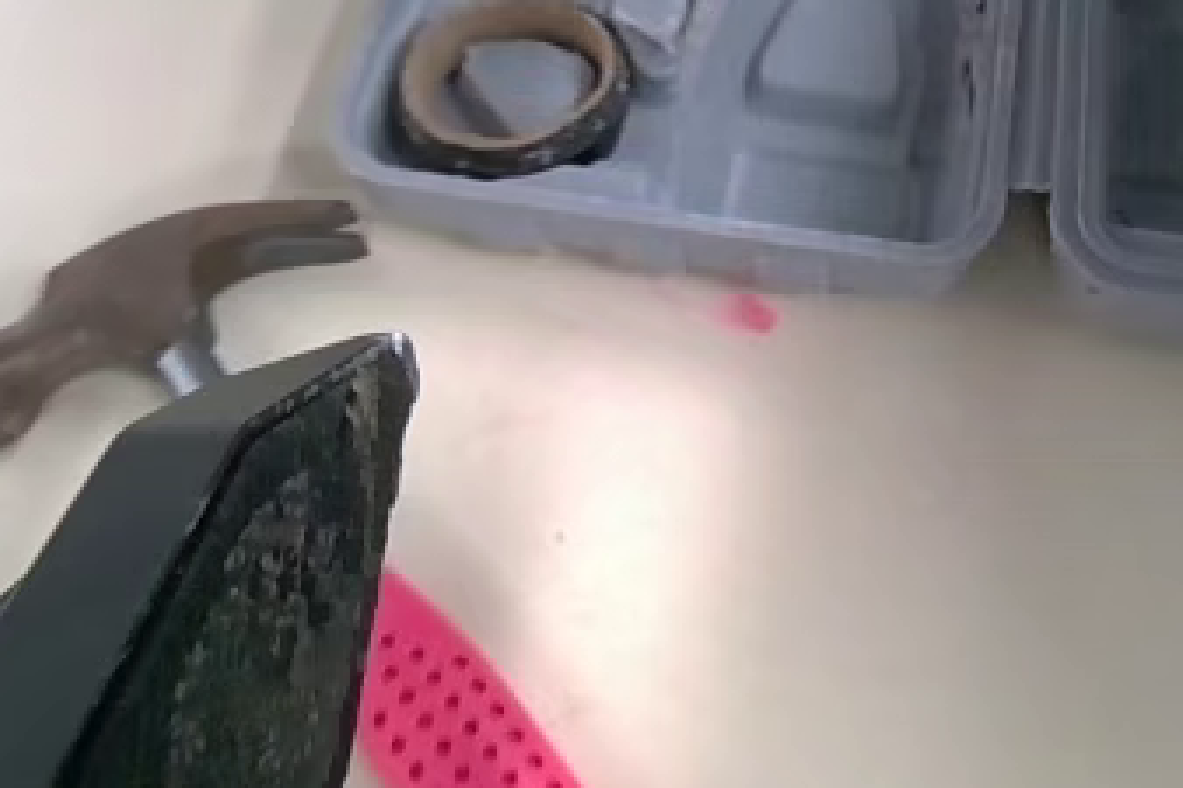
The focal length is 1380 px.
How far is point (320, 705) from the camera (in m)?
0.082
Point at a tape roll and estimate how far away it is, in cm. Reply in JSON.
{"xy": [435, 141], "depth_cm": 23.3}
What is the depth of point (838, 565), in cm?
21.9
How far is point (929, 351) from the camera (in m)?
0.238
